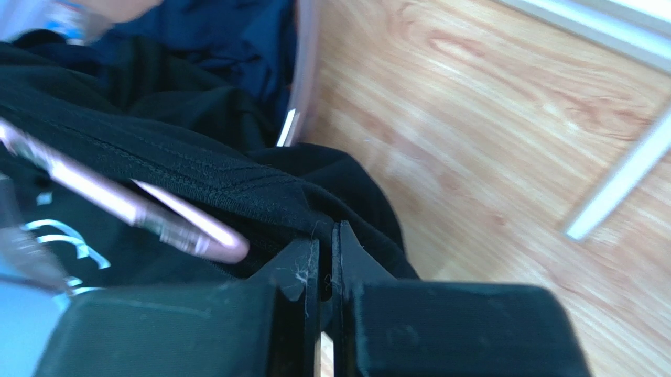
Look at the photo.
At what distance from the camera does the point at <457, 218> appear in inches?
Close to 11 inches.

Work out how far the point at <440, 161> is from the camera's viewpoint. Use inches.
Roughly 11 inches.

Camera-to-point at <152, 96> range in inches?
The camera is 11 inches from the point at <152, 96>.

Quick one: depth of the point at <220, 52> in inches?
The depth is 14 inches.

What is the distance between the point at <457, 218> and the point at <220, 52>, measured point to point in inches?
Approximately 12 inches.

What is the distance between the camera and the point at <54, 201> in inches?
The depth is 8 inches.

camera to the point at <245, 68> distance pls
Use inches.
Its depth is about 13 inches.

